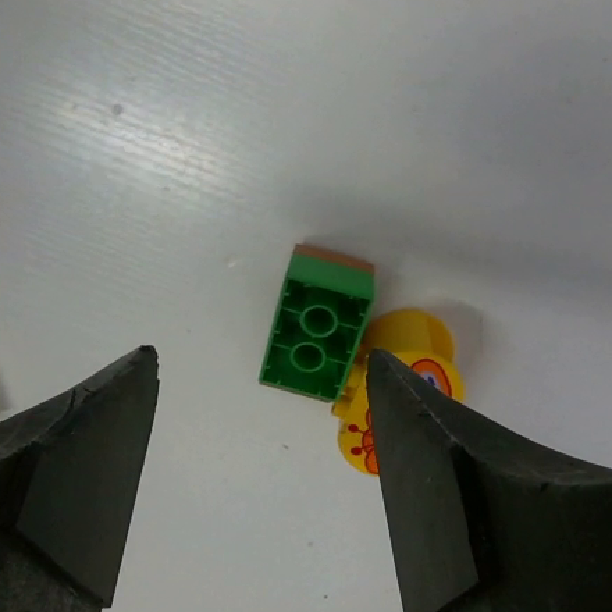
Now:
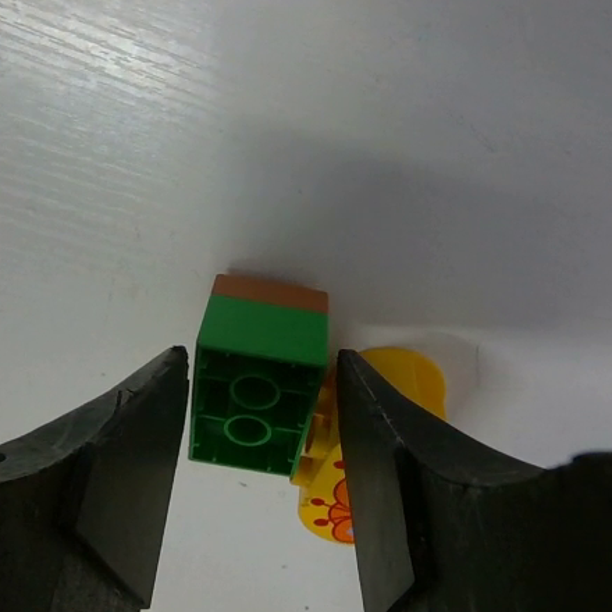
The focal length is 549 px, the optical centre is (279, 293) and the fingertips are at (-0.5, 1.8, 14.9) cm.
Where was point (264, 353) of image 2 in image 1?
[331, 287]
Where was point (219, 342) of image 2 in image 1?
[300, 277]
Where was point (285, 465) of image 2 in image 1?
[332, 390]
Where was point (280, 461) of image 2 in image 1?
[328, 386]
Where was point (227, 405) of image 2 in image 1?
[294, 334]
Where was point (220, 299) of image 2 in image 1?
[299, 256]
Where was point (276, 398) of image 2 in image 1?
[333, 327]
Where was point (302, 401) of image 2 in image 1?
[351, 334]
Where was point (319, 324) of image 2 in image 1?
[368, 281]
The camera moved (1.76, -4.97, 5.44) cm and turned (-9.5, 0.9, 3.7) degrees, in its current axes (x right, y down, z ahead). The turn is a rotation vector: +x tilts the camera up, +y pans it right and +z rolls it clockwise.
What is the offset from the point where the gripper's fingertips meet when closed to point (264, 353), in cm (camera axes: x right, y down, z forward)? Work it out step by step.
Same point in image 1: (331, 287)
Lens distortion: small
Corrected for the turn = (331, 287) rotated by (9.5, -0.9, -3.7) degrees = (320, 192)
Disparity in y = 192 - 353 = -161 px
Pixels from centre = 192 - 293 = -101 px
Depth = (focal length * move down - pixels from centre * move ahead) / disparity = (549 * (-4.97) - (-101) * 5.44) / (-161) = (-2728.53 - (-549.44)) / (-161) = -2179.09 / (-161) = 13.5 cm
Right of the camera = (x - centre x) * depth / focal length = (264 - 279) * 13.5 / 549 = -0.4 cm
Down from the camera = (y - centre y) * depth / focal length = (353 - 293) * 13.5 / 549 = 1.5 cm
From the fingertips = (right, down, depth) - fingertips = (-0.4, 1.5, 13.5) - (-0.5, 1.8, 14.9) = (0.1, -0.3, -1.4) cm
Between the fingers? maybe
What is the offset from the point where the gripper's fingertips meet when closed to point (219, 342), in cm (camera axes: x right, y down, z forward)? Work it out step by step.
Same point in image 1: (300, 277)
Lens distortion: small
Corrected for the turn = (300, 277) rotated by (9.5, -0.9, -3.7) degrees = (288, 184)
Disparity in y = 184 - 342 = -158 px
Pixels from centre = 184 - 293 = -109 px
Depth = (focal length * move down - pixels from centre * move ahead) / disparity = (549 * (-4.97) - (-109) * 5.44) / (-158) = (-2728.53 - (-592.96)) / (-158) = -2135.57 / (-158) = 13.5 cm
Right of the camera = (x - centre x) * depth / focal length = (219 - 279) * 13.5 / 549 = -1.5 cm
Down from the camera = (y - centre y) * depth / focal length = (342 - 293) * 13.5 / 549 = 1.2 cm
From the fingertips = (right, down, depth) - fingertips = (-1.5, 1.2, 13.5) - (-0.5, 1.8, 14.9) = (-1.0, -0.6, -1.4) cm
Between the fingers? maybe
